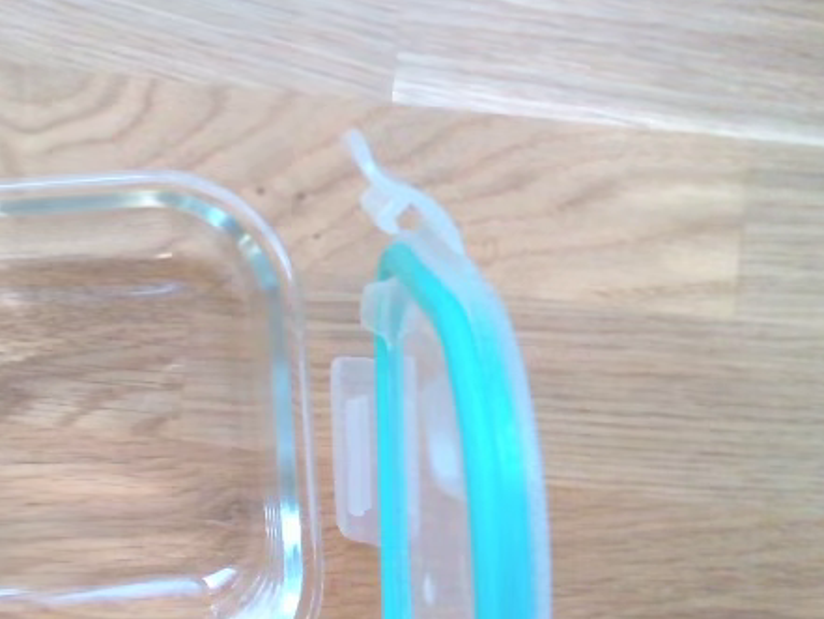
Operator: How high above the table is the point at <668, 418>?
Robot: ~0.0 cm
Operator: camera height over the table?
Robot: ~31.8 cm
